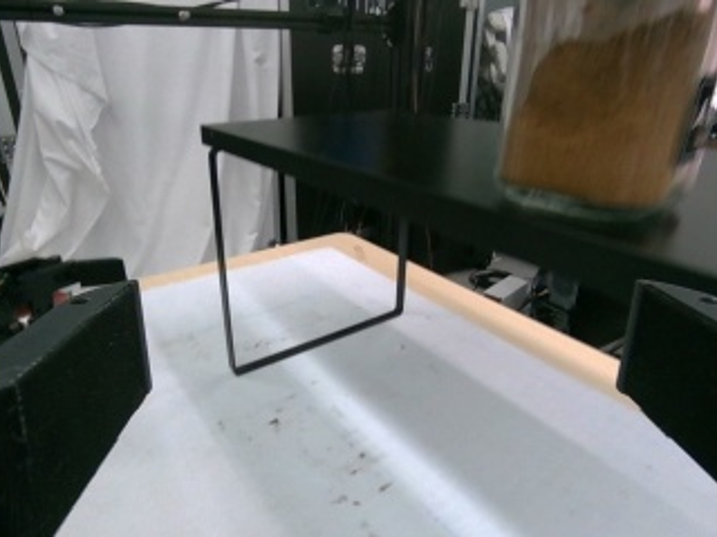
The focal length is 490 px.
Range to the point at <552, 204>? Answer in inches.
About 6 inches.
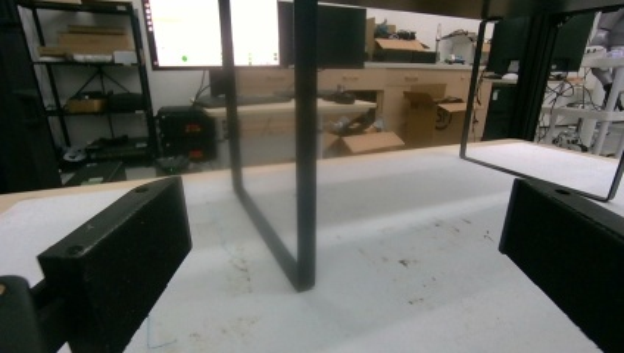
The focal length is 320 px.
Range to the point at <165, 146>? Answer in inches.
About 76 inches.
